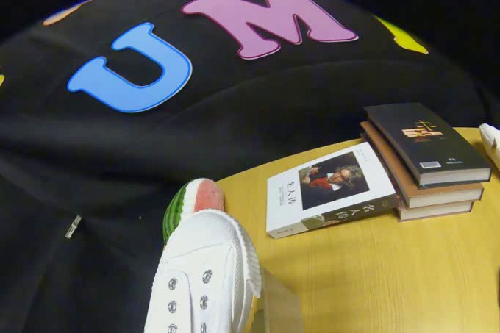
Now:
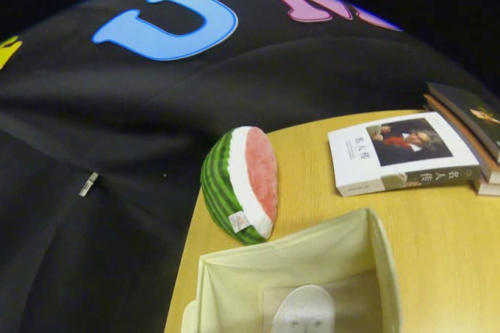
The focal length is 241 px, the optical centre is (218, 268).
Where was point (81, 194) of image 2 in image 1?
[67, 236]
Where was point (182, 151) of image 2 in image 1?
[153, 196]
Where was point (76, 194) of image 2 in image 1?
[63, 236]
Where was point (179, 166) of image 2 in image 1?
[151, 210]
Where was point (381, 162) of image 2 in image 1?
[304, 205]
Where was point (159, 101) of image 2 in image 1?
[129, 153]
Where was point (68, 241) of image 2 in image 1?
[56, 277]
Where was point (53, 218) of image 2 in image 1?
[43, 257]
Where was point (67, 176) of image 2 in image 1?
[54, 219]
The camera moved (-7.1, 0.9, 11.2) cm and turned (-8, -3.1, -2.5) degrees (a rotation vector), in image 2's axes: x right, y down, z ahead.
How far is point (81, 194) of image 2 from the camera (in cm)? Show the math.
Same point in image 1: (67, 236)
Lens distortion: too large to triangulate
Depth ~ 76.9 cm
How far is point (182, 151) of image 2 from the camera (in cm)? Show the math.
Same point in image 1: (153, 196)
Lens distortion: too large to triangulate
Depth ~ 75.3 cm
